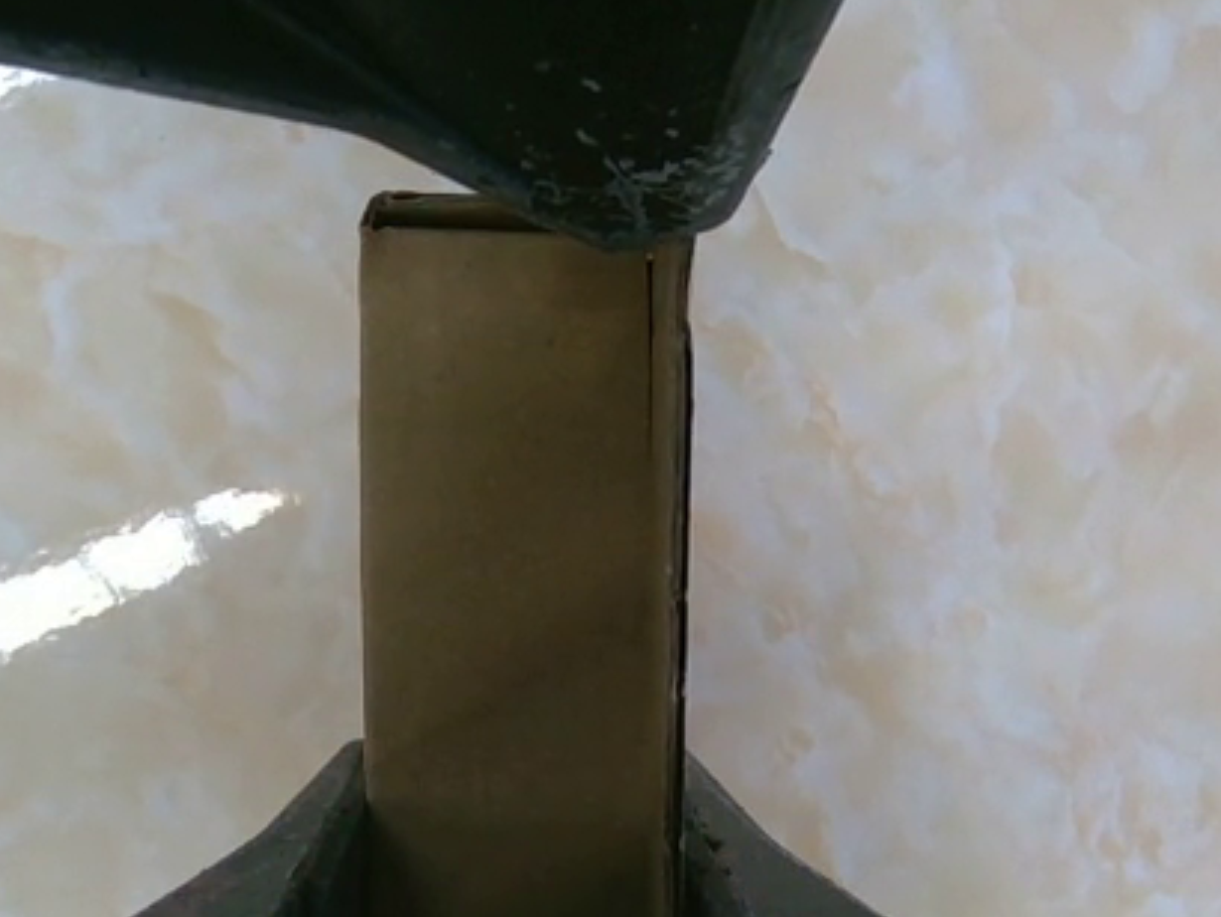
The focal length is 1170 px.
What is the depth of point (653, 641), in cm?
11.8
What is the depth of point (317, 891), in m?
0.10
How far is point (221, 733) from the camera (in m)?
0.24
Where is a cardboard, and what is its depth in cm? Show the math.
Location: (525, 349)
Opposite edges: (367, 756), (680, 756)
Apparent span = 680 − 367 = 313 px
Physical span ≈ 3.2 cm
Distance = focal length × physical span / apparent span = 1170 × 3.2 / 313 = 12.0 cm
